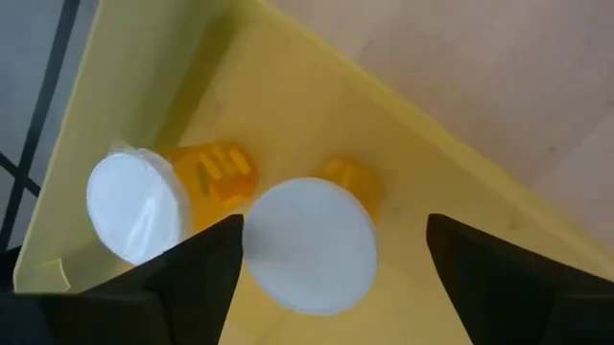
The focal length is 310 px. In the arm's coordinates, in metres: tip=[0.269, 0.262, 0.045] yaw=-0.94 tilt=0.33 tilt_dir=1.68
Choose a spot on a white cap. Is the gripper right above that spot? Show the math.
White cap: pixel (310, 244)
Spot straight below the gripper: (338, 229)
Gap right in the picture ≈ -0.004 m
Gap up in the picture ≈ 0.001 m
Picture right, in the arm's axes = (cos(yaw), sin(yaw)) = (cos(-0.94), sin(-0.94)) = (0.590, -0.808)
Picture up, in the arm's axes = (-sin(yaw), cos(yaw)) = (0.808, 0.590)
Move = gap right × picture right + gap up × picture up = -0.004 × (0.590, -0.808) + 0.001 × (0.808, 0.590) = (-0.002, 0.004) m
Goal = tip + move = (0.269, 0.262) + (-0.002, 0.004) = (0.267, 0.266) m
Length of the move = √((-0.002)² + 0.004²) = 0.004 m
Lined up (within 0.02 m)? 0.004 < 0.02, so yes
